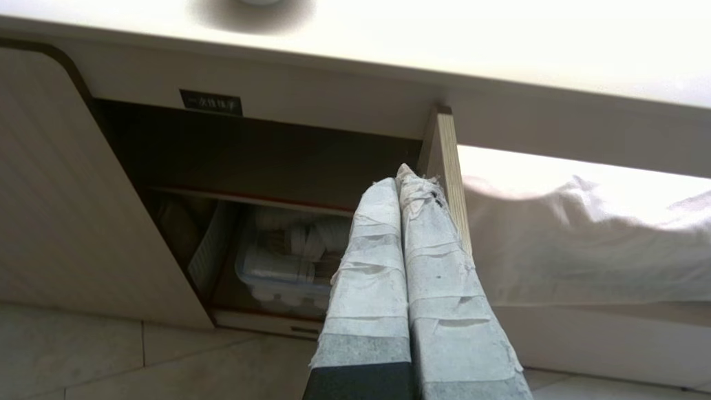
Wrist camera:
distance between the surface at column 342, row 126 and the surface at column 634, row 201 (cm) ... 52
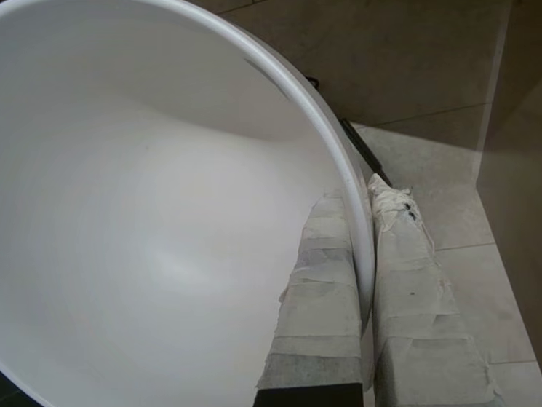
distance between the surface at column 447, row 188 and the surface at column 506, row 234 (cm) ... 50
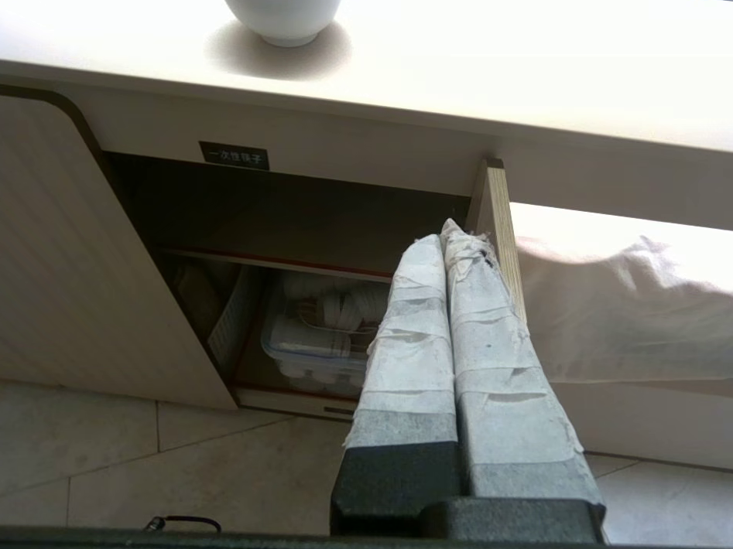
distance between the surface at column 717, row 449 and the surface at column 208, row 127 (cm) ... 121
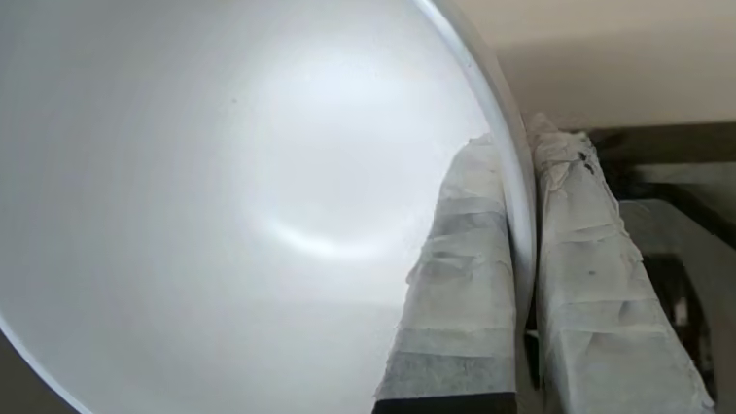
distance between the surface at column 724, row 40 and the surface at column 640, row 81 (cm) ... 3
